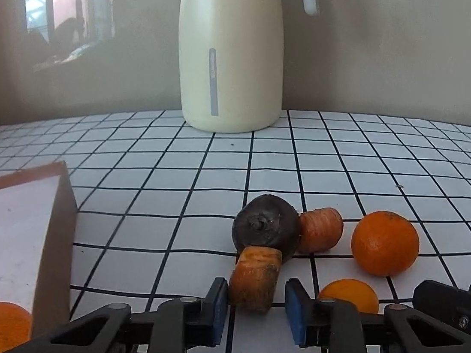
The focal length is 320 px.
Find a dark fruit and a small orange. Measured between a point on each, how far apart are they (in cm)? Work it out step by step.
Dark fruit: at (267, 223), depth ≈ 18.8 cm
Small orange: at (384, 242), depth ≈ 17.4 cm
Difference in the image plane ≈ 6.8 cm
Depth difference = 18.8 − 17.4 = 1.4 cm
Distance = √(difference in the image plane² + depth difference²) = √(6.8² + 1.4²) = 6.9 cm
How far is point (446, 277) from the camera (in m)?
0.185
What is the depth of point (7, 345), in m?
0.102
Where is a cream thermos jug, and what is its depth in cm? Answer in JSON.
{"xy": [231, 13], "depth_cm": 30.5}
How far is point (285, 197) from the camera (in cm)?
26.6
